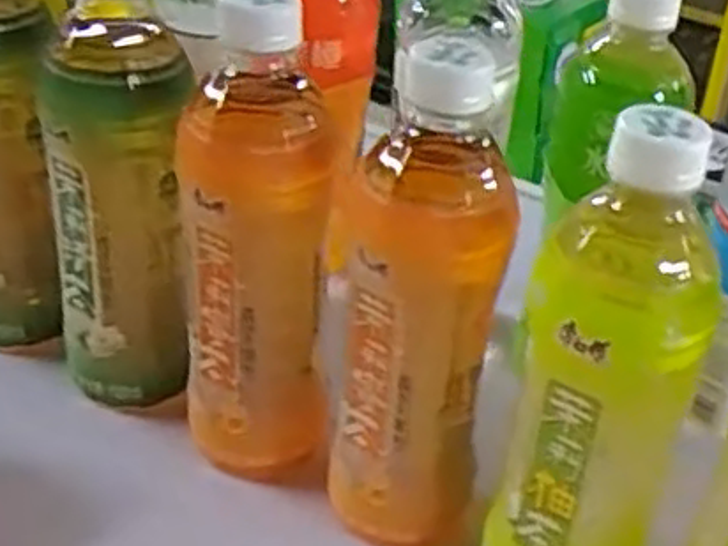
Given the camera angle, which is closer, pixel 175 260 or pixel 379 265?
pixel 379 265

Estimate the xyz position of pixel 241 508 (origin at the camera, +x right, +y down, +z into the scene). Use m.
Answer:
(-0.053, 0.103, 0.449)

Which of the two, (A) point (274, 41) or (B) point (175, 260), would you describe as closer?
(A) point (274, 41)

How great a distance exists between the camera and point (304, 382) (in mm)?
447

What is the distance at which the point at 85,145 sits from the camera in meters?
0.423

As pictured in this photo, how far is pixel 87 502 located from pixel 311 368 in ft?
0.373

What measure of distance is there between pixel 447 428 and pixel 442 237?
0.095 m

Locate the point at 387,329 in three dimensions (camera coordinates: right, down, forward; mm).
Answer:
(9, 21, 375)

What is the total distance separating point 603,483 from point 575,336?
65 millimetres

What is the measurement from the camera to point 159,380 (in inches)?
19.31

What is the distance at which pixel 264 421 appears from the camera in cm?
45.3

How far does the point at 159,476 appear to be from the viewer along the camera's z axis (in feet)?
1.515

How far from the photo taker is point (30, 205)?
0.495 metres

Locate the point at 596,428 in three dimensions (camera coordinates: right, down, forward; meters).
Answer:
(0.080, 0.053, 0.339)

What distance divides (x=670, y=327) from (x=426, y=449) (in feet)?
0.441

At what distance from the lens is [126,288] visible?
18.31 inches

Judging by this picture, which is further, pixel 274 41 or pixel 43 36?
pixel 43 36

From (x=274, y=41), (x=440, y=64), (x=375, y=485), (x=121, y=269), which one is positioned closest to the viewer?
(x=440, y=64)

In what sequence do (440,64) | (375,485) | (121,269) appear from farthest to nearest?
(121,269) > (375,485) > (440,64)

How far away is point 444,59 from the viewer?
339 millimetres

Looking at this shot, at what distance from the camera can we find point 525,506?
37.3cm

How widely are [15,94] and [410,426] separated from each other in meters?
0.227
